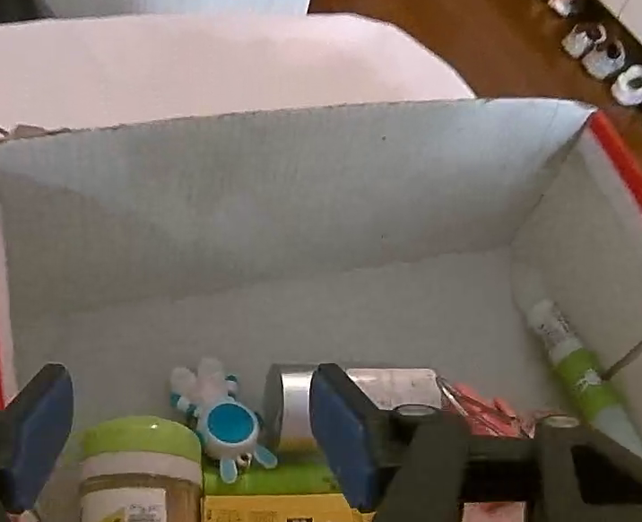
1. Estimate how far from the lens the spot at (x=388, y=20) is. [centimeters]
I'd say 189.7 centimetres.
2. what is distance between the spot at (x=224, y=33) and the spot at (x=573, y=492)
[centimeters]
It comes to 41.2 centimetres.
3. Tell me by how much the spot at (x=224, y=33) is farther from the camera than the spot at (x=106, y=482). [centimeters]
Roughly 22.2 centimetres.
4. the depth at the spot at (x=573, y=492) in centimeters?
Maybe 7.9 centimetres.
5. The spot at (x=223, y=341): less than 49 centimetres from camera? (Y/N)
Y.
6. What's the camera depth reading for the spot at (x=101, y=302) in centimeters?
The camera is 28.9 centimetres from the spot at (x=101, y=302).
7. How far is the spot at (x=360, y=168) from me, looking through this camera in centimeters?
28.2 centimetres from the camera.
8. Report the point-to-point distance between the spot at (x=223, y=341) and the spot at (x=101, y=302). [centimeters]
approx 5.8 centimetres
